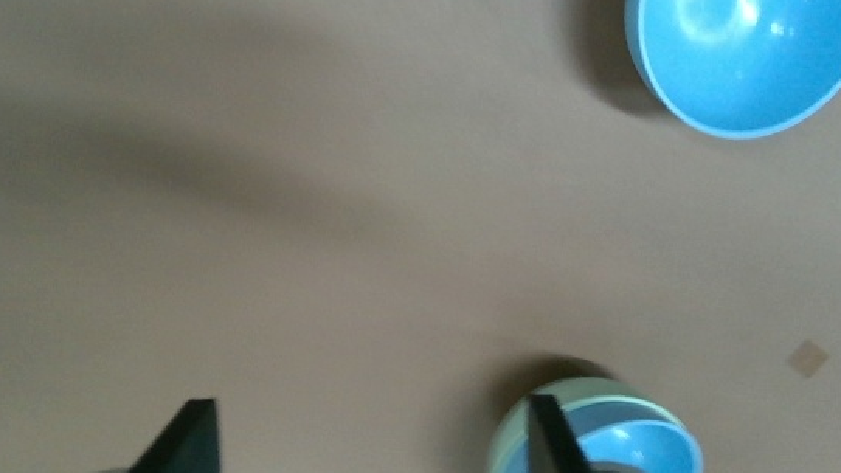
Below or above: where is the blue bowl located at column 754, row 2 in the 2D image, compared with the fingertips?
Above
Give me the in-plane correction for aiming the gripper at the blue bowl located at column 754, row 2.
205 mm to the right, 152 mm up
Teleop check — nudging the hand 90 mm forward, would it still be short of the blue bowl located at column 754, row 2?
Yes
